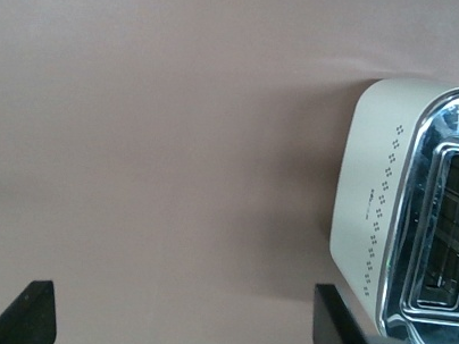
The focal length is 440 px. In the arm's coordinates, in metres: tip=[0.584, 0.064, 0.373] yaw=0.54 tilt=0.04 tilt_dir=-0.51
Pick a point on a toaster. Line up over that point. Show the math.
Toaster: pixel (385, 200)
Spot straight below the gripper: (199, 136)
Gap right in the image ≈ 0.170 m
Gap up in the image ≈ -0.039 m
Image right, in the arm's axes = (cos(yaw), sin(yaw)) = (cos(0.54), sin(0.54)) = (0.858, 0.514)
Image up, in the arm's axes = (-sin(yaw), cos(yaw)) = (-0.514, 0.858)
Move = gap right × image right + gap up × image up = 0.170 × (0.858, 0.514) + (-0.039) × (-0.514, 0.858) = (0.166, 0.054) m
New position = tip + move = (0.584, 0.064) + (0.166, 0.054) = (0.750, 0.118) m
Length of the move = √(0.166² + 0.054²) = 0.175 m
Lined up before the move (within 0.02 m)? 0.175 ≥ 0.02, so no
